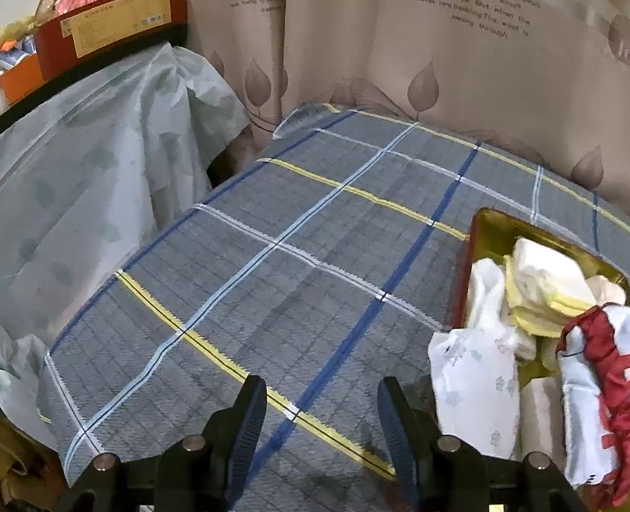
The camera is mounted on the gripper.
Quick one: depth of the white printed cloth near (476, 396)?
Answer:
Approximately 12.8 centimeters.
Camera-to-plastic-covered shelf near (71, 151) range?
Answer:
Approximately 44.7 centimeters.
How much extra distance from the camera does the leaf-print curtain near (478, 75) have compared with the gold tray near (488, 225)?
Answer:
Approximately 11.6 centimeters.
Along the viewing direction, how far away is point (287, 449)?
Answer:
Approximately 15.3 centimeters.
Tell me the distance from the camera to point (312, 480).
Answer:
Approximately 14.0 centimeters.
